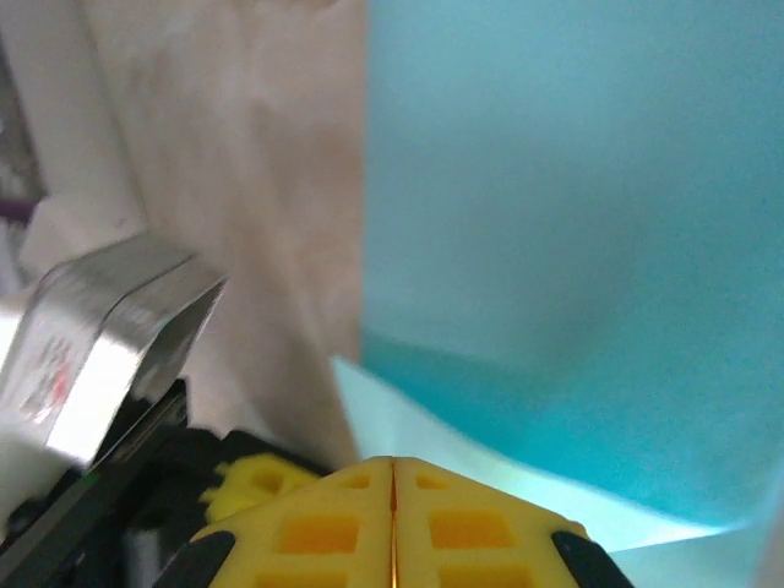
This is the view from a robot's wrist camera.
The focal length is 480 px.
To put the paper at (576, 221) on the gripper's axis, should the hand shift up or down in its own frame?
Shift up.
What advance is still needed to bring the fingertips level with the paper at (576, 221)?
1.9 centimeters from the fingertips.
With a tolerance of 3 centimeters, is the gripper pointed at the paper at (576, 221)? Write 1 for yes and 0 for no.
0
